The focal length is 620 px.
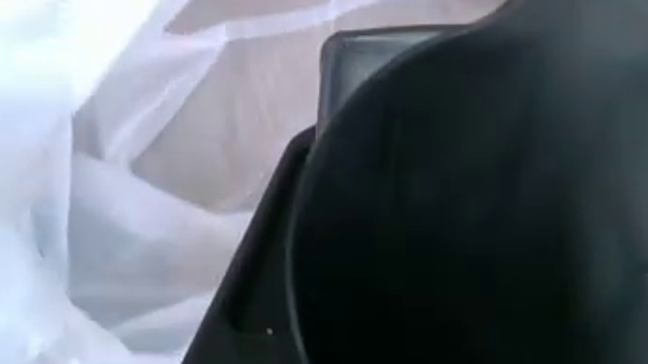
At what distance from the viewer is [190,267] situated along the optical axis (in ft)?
0.799

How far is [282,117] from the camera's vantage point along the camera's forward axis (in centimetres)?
26.4

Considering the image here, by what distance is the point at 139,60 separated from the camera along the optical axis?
0.265 metres

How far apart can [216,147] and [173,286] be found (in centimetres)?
6.0

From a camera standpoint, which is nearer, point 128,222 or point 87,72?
point 87,72

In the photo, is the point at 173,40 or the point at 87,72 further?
the point at 173,40

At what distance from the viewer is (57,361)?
0.499 ft

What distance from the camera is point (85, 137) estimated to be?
0.261 m

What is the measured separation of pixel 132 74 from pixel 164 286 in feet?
0.298

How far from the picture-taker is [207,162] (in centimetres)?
26.1

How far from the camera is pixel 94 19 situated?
13.0cm

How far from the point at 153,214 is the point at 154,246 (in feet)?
0.042

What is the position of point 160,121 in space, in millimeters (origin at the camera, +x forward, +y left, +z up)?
(263, 68, 26)

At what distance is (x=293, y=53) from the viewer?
10.58 inches

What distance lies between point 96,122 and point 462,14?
16.4 cm

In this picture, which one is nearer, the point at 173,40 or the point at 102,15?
the point at 102,15

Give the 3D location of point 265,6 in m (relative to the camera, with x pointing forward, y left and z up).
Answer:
(0.272, 0.025, 0.078)
